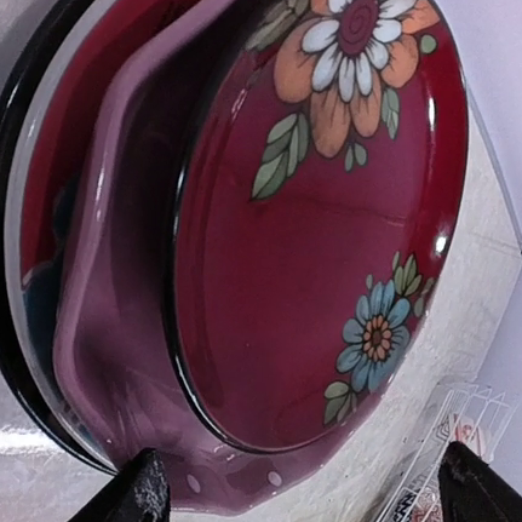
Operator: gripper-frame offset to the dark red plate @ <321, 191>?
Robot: right 6mm / up 49mm / forward 59mm
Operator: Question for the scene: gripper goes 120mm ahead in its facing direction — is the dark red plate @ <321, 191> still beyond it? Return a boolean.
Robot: false
